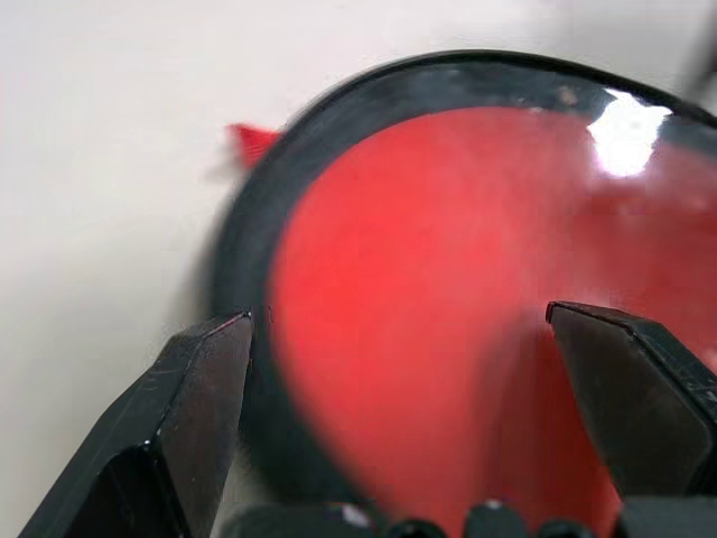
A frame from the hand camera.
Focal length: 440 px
depth at point (409, 66): 156 mm
farther item, point (447, 492) vs point (186, 151): point (186, 151)
point (94, 434) camera range: 61 mm
direct distance point (447, 492)–point (409, 66): 135 mm
point (271, 133) distance from point (402, 315): 84 mm
closer one (point (411, 494), point (271, 133)): point (411, 494)
